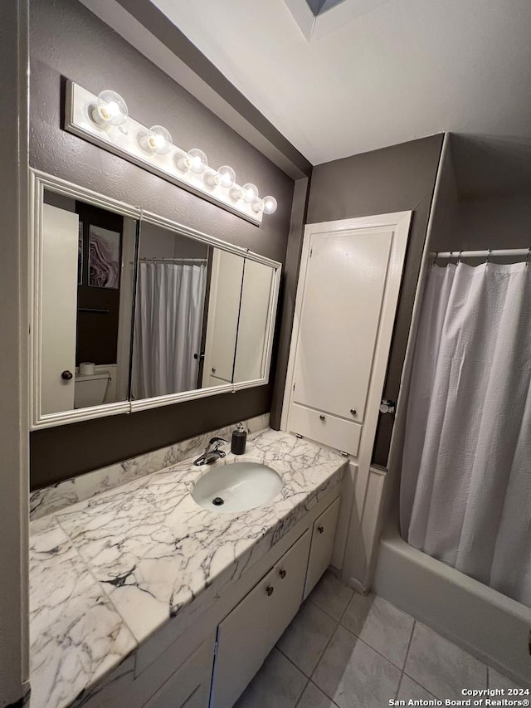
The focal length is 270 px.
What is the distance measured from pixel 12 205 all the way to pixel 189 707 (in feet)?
4.04

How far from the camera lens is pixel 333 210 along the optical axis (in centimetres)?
150

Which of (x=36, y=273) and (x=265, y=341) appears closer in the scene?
(x=36, y=273)

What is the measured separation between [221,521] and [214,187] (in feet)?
4.25

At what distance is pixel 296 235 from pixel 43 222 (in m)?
1.21

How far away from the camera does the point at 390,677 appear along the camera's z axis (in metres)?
1.14

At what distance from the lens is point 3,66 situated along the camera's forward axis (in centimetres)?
27

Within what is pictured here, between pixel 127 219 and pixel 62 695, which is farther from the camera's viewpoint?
pixel 127 219

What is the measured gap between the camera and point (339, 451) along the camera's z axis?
1520 millimetres

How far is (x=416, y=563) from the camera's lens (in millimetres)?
1390

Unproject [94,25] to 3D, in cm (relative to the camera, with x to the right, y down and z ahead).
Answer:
(-50, -96, 80)

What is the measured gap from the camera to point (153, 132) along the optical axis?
929 mm

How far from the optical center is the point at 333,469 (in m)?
1.36

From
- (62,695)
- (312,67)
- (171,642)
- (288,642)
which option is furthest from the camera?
(288,642)

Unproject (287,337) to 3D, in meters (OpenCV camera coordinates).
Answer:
(0.14, -0.10, 1.68)

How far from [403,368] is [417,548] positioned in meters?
1.02

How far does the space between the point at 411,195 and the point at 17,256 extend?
152cm

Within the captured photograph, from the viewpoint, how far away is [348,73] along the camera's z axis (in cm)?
99

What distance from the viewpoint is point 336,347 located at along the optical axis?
59.1 inches

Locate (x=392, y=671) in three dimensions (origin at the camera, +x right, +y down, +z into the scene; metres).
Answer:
(0.54, 1.36, 1.16)

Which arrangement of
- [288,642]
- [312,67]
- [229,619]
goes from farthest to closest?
[288,642], [312,67], [229,619]

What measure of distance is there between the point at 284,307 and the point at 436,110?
1.07 meters

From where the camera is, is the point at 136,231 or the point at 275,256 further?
the point at 275,256
